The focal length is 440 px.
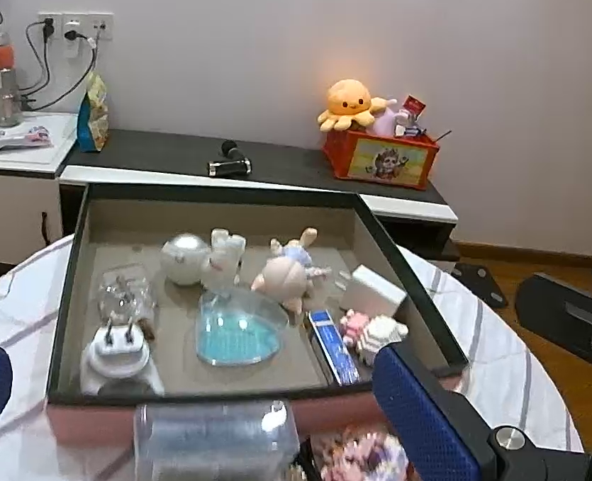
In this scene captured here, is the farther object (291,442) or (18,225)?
(18,225)

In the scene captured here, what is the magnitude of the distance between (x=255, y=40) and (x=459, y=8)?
736 mm

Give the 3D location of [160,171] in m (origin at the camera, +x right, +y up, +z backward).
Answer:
(-0.368, 0.192, -1.148)

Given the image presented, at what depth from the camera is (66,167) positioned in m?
1.064

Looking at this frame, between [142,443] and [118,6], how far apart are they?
130.0 centimetres

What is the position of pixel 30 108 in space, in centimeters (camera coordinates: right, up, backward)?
(-86.2, 44.4, -120.3)

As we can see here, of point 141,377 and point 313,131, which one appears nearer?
point 141,377

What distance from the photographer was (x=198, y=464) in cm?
20.3

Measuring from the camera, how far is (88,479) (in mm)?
213

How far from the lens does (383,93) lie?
143.6cm

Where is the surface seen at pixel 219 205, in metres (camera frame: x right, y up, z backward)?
(-0.074, 0.035, -0.421)

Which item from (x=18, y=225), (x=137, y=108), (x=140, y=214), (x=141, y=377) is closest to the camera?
(x=141, y=377)

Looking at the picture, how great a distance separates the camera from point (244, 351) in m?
0.322

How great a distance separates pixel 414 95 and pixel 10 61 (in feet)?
4.404

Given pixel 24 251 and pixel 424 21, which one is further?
pixel 424 21

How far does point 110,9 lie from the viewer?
110.5cm

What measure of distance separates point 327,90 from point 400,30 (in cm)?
33.3

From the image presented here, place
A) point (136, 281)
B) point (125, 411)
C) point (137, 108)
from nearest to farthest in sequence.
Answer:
point (125, 411) < point (136, 281) < point (137, 108)

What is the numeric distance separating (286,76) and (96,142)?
2.078 ft

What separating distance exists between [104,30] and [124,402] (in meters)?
1.275

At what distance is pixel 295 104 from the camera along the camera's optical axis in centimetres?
140.5

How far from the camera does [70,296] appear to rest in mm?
277

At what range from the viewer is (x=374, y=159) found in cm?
132.2
